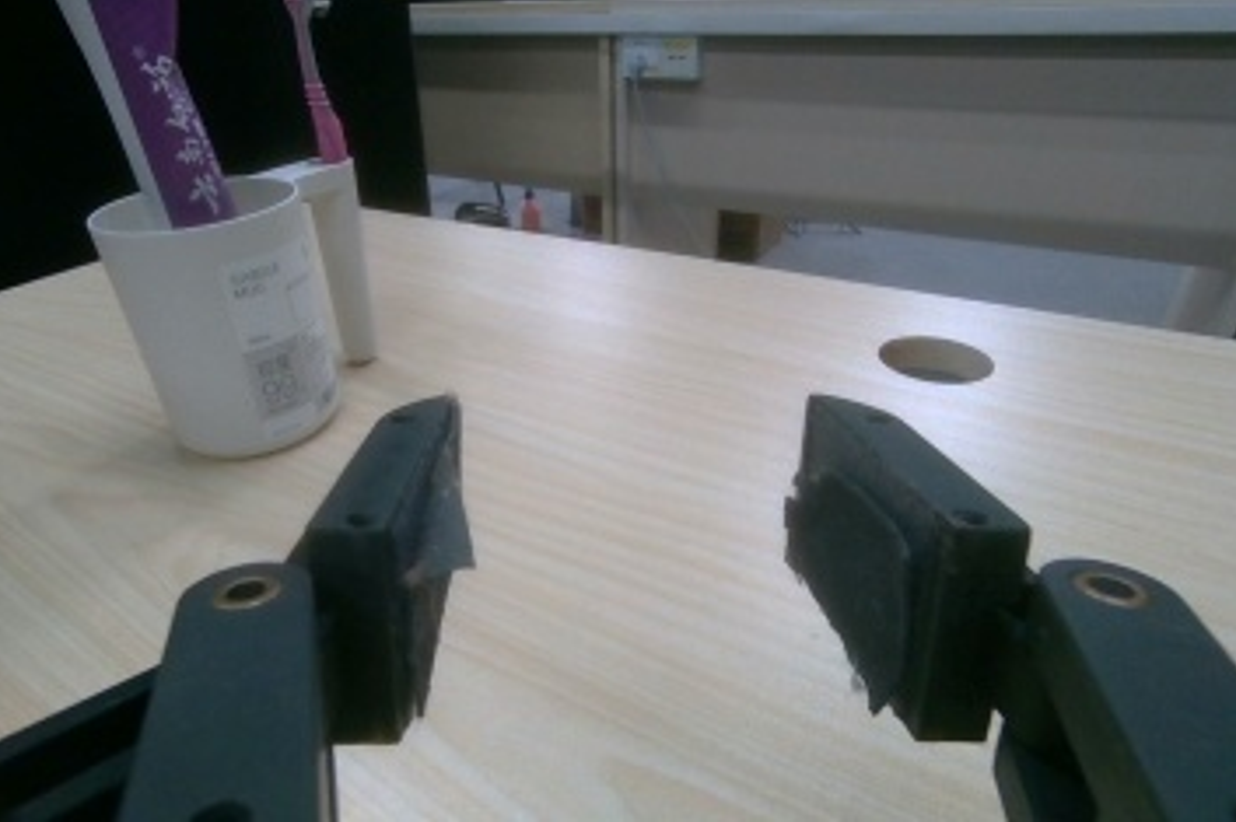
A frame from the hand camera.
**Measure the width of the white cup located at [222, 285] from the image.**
Approximately 7.2 cm

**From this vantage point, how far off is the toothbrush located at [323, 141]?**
Approximately 33.5 cm

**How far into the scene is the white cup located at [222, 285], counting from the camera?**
Approximately 27.1 cm

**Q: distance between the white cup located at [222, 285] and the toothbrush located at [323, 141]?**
Approximately 9.9 cm

